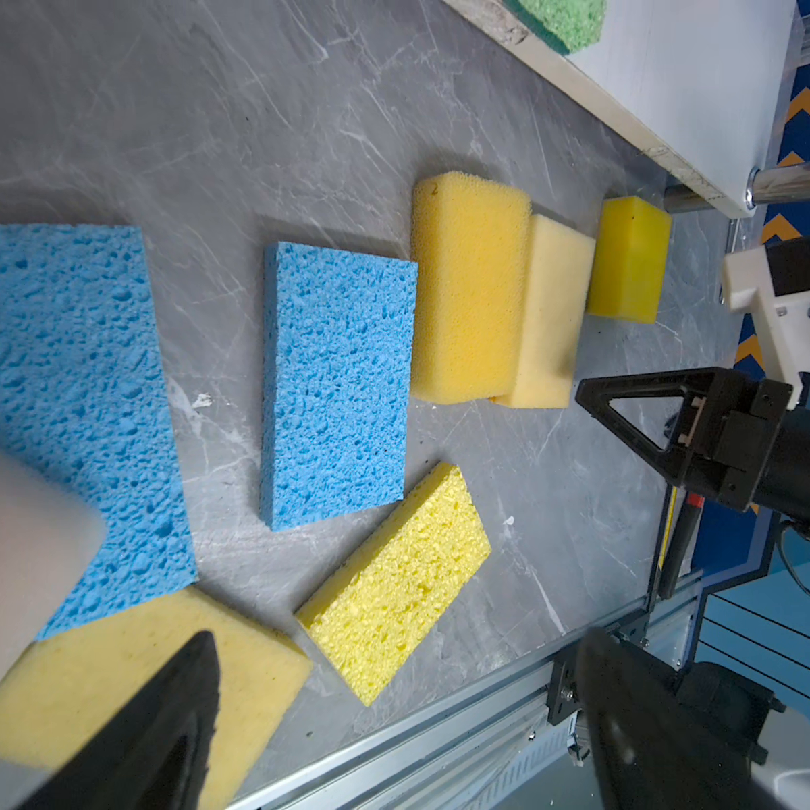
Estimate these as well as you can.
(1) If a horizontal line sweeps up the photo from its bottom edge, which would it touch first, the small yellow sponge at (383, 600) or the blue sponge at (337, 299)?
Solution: The small yellow sponge.
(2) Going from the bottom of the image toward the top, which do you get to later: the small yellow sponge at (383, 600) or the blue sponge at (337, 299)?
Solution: The blue sponge.
